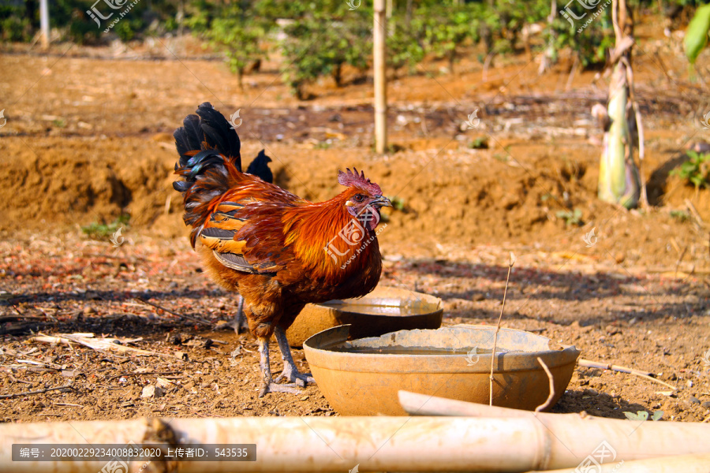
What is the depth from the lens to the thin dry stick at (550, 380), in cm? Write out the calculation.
Edges: (540, 357), (538, 412)
Real size parallel to the image plane: about 27.4 cm
Size in pixels = sqrt((540 - 538)^2 + (412 - 357)^2) = 55 px
Focal length: about 570 px
Distance from the camera = focal length * real size / size in pixels = 570 * 27.4 / 55 = 284.0 cm
